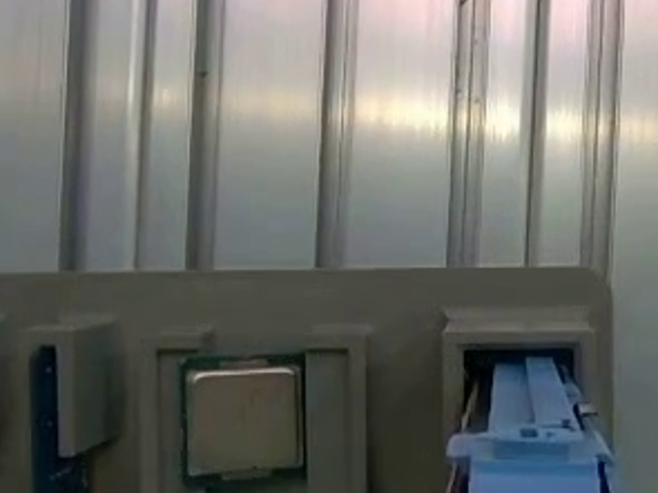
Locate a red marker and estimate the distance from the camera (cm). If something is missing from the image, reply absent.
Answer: absent
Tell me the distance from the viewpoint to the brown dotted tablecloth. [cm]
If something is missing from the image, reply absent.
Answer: absent
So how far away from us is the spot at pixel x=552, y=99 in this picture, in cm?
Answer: 26.0cm
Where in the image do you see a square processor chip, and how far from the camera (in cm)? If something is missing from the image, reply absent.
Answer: x=242, y=416, 25.9cm
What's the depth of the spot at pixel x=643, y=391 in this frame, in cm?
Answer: 25.4cm
